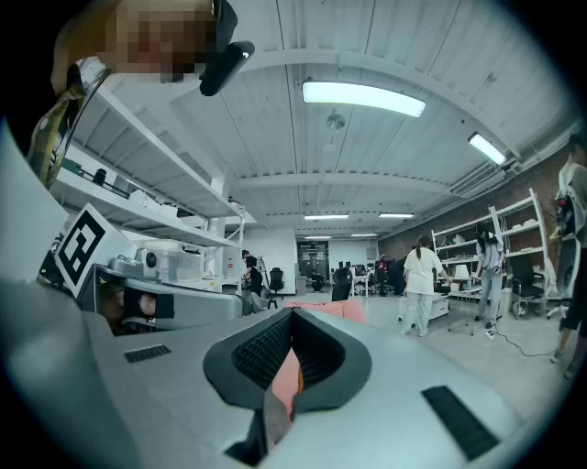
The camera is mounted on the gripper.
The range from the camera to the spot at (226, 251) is 500.8 cm.
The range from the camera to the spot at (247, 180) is 255.9 cm.
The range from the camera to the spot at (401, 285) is 375.7 cm.
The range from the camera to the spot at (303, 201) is 370.4 cm.
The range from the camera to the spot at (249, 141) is 171.9 cm.
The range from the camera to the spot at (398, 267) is 388.3 cm.
